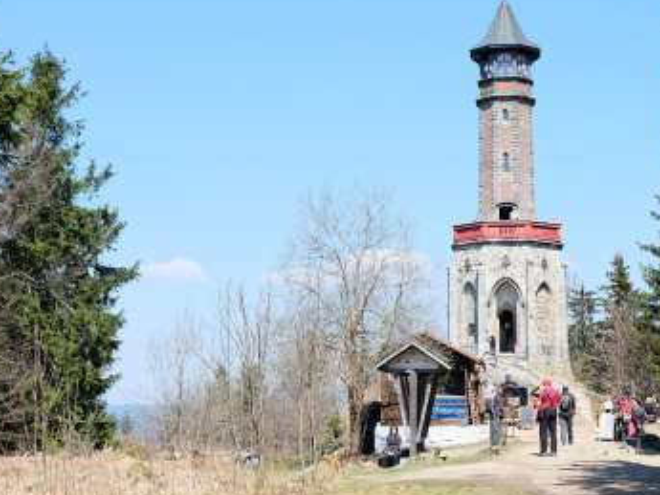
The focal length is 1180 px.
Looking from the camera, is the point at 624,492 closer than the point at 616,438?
Yes

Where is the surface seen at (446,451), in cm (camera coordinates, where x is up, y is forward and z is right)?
(-469, 2681, 267)

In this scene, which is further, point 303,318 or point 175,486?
point 303,318

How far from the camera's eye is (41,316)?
32.9 m

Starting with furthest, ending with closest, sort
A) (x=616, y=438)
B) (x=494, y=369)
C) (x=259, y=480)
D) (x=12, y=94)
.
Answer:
(x=494, y=369) → (x=616, y=438) → (x=12, y=94) → (x=259, y=480)

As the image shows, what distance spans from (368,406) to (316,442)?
13720 millimetres

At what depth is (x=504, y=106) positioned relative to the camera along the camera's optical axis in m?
55.4

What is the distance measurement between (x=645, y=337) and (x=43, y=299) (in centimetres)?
2371

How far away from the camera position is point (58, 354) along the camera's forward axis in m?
33.2

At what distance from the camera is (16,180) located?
32530mm

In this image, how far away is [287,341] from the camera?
36.8m

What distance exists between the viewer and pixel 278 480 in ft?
51.6

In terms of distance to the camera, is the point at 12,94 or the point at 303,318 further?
the point at 303,318

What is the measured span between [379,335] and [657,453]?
15.1 meters

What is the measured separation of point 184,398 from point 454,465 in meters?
6.81

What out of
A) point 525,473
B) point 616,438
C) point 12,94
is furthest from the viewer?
point 616,438

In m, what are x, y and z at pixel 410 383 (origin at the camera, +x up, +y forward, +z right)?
(-3.02, 26.07, 1.78)

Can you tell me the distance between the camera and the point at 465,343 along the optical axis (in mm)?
54954

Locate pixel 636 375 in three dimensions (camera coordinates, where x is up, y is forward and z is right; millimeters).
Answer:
(-5561, 50148, 13246)

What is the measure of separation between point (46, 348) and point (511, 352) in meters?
28.6

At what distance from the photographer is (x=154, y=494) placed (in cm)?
1498

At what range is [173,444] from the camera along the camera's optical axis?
18.8 meters

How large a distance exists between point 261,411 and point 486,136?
3848cm
